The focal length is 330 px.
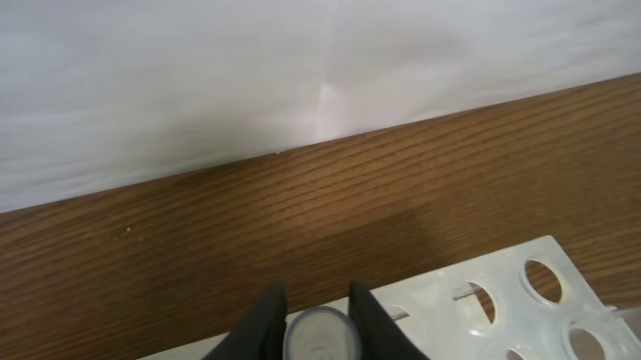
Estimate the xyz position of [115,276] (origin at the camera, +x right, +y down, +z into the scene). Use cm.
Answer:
(-12.6, 6.1, 20.5)

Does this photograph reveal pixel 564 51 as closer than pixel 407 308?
No

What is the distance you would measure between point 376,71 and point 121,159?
18.7 centimetres

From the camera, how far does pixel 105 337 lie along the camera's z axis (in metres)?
0.19

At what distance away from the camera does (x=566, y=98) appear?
0.32 m

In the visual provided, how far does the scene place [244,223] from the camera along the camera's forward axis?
228 millimetres

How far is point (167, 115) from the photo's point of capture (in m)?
0.20

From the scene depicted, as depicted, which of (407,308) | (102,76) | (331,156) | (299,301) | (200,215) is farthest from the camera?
(331,156)

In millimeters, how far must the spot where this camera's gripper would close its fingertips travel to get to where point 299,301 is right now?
112

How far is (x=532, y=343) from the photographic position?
111mm

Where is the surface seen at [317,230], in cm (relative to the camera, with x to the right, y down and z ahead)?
(0.3, 3.5, 22.7)

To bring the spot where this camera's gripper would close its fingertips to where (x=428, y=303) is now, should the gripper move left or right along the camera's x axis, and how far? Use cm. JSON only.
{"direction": "right", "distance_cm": 4.0}

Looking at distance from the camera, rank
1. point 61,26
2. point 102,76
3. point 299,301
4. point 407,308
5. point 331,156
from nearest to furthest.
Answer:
point 407,308 → point 61,26 → point 102,76 → point 299,301 → point 331,156

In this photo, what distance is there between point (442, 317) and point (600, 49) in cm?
32.8

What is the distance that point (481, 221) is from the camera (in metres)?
0.24

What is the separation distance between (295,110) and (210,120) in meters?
0.06

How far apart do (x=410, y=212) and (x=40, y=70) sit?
235mm

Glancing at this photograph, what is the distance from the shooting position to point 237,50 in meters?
0.18

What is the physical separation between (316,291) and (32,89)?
19.2 centimetres

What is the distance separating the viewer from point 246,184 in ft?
0.81

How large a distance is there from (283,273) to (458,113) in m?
0.21

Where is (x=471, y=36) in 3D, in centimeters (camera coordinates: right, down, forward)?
(11.3, -10.3, 23.0)

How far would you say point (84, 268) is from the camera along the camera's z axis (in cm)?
20.7

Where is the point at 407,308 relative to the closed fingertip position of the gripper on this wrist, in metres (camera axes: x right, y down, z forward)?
(0.032, 0.009, 0.017)

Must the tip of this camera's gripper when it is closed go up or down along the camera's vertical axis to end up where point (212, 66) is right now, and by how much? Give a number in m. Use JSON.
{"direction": "up", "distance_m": 0.102}

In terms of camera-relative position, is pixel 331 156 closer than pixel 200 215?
No

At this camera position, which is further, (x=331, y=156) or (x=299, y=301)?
(x=331, y=156)
